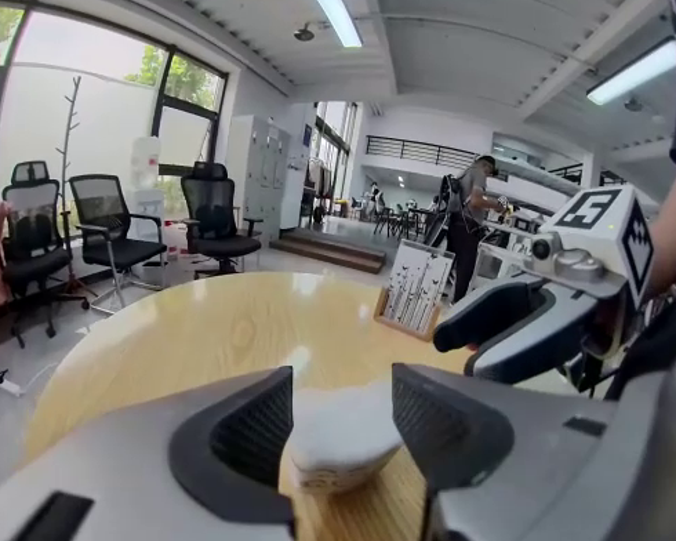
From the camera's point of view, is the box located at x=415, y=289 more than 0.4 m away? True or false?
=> False.
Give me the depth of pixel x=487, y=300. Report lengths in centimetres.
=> About 15.6 cm.
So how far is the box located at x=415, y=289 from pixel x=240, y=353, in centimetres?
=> About 27.5 cm.
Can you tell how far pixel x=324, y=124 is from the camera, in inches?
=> About 169.9 in.
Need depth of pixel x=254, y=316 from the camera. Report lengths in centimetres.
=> About 31.3 cm.
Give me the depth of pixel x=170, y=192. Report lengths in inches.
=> About 88.2 in.
